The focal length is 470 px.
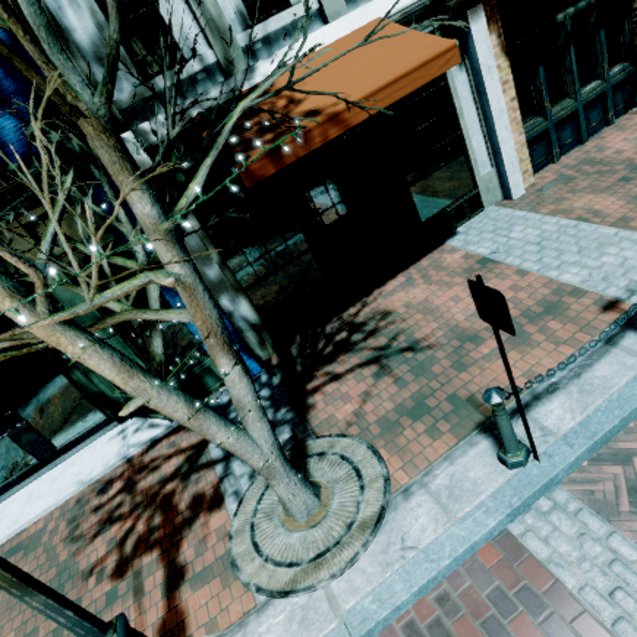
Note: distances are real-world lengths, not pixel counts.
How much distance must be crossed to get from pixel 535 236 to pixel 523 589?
5.20 m

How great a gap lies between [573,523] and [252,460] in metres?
2.80

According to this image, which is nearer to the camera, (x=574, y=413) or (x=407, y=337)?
(x=574, y=413)

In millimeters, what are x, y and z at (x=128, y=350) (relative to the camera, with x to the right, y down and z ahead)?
(-2656, 472, 6783)

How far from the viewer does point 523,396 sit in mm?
4740

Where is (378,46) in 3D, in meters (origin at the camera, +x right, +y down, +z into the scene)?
(0.78, -3.44, 6.02)

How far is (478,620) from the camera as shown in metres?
3.43

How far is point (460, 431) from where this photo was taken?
4789 millimetres

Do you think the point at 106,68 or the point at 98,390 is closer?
the point at 106,68

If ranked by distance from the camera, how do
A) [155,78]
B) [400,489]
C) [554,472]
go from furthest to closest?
[155,78], [400,489], [554,472]

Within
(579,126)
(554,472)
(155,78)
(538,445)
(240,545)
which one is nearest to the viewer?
(554,472)

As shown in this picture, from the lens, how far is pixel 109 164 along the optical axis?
3.28 metres

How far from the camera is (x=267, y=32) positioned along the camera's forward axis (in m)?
6.40

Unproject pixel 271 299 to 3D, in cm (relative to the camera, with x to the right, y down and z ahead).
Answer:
(-73, -29, 761)

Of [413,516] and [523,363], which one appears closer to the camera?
[413,516]

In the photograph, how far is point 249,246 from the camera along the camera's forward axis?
283 inches

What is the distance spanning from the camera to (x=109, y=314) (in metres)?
6.66

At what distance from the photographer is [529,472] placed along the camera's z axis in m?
4.03

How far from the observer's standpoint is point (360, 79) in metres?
5.56

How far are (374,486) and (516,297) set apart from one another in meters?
3.20

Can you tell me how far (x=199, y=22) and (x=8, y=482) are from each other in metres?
7.44

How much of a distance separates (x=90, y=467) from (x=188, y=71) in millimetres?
5894

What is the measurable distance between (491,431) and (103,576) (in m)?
4.72
